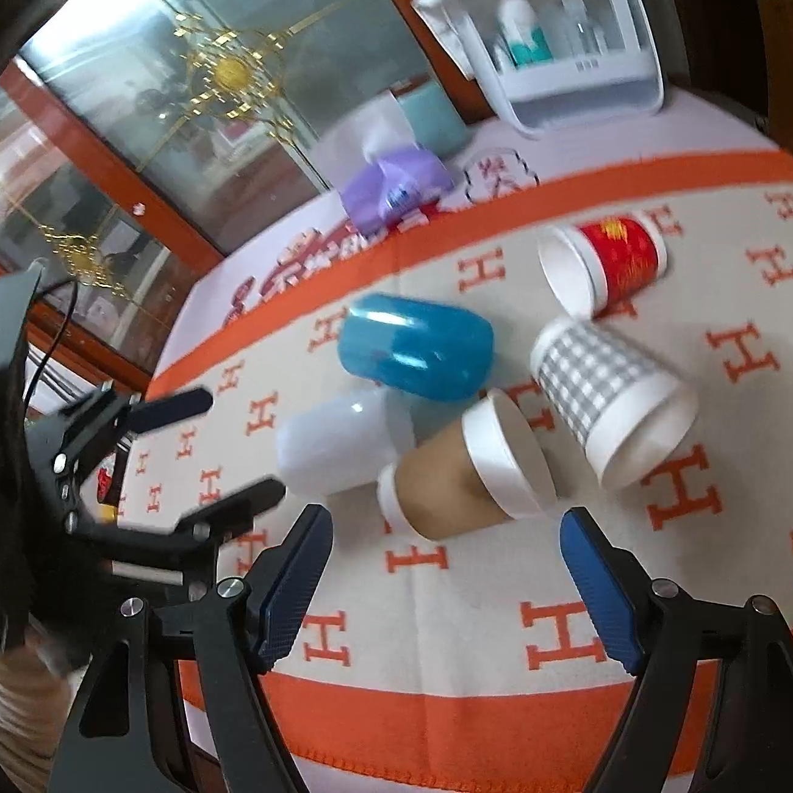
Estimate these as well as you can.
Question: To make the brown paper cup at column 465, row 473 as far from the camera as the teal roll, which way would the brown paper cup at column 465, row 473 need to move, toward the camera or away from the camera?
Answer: away from the camera

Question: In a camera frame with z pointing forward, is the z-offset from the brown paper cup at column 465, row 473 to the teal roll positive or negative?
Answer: positive

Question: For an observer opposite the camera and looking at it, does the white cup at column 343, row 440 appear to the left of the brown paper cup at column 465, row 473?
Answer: no

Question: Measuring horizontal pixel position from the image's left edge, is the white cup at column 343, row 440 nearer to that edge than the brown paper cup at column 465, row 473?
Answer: yes

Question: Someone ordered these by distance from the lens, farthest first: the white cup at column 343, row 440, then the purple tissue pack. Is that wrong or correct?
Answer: wrong

